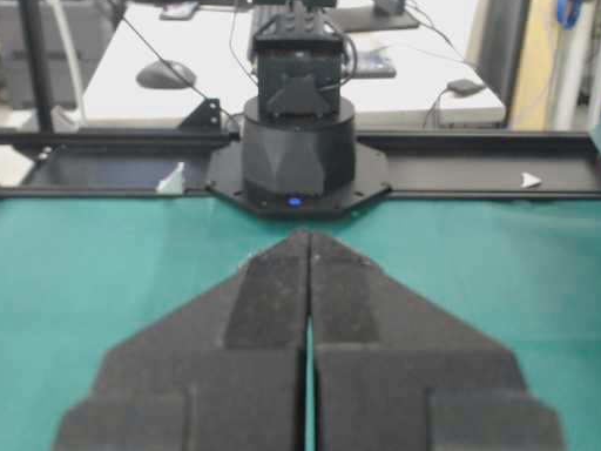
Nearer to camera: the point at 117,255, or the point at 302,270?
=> It looks like the point at 302,270 is nearer.
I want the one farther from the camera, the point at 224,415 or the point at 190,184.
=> The farther one is the point at 190,184.
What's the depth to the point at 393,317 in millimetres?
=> Maybe 106 millimeters.
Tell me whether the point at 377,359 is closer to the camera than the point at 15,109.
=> Yes.
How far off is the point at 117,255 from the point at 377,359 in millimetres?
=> Roughly 653 millimeters.
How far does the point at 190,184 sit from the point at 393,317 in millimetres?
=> I get 760 millimeters.
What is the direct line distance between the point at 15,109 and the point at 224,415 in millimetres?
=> They're about 3691 millimeters apart.
